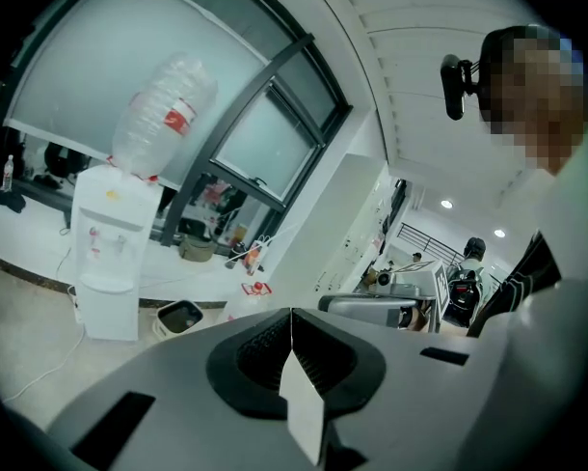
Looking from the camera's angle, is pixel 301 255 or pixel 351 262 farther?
pixel 351 262

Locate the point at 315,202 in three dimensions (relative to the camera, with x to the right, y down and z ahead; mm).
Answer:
(209, -320, 1366)

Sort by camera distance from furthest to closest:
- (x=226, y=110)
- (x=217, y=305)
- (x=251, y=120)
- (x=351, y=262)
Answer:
(x=351, y=262), (x=217, y=305), (x=251, y=120), (x=226, y=110)

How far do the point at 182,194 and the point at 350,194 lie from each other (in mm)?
1288

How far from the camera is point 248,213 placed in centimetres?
155.2

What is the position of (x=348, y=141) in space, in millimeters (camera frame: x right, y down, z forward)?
(583, -1000, 1341)

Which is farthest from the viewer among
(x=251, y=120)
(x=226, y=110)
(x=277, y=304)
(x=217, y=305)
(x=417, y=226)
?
(x=417, y=226)

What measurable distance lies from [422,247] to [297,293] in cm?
778.3

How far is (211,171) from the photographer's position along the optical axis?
90.1 centimetres

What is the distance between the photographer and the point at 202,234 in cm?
126.6

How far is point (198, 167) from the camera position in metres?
0.812

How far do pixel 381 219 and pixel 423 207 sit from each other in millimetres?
7374

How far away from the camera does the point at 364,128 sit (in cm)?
136.3

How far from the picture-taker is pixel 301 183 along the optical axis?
4.898 ft

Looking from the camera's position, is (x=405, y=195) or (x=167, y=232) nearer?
(x=167, y=232)

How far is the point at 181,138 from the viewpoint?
39.8 cm

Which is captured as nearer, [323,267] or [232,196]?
[323,267]

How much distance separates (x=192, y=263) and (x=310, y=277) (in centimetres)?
93.0

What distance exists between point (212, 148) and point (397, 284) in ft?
3.776

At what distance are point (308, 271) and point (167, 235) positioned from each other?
114.1 centimetres

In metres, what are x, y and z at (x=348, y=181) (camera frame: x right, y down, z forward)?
(0.489, -0.480, 1.217)

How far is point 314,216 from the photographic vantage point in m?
1.320

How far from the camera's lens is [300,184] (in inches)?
58.73
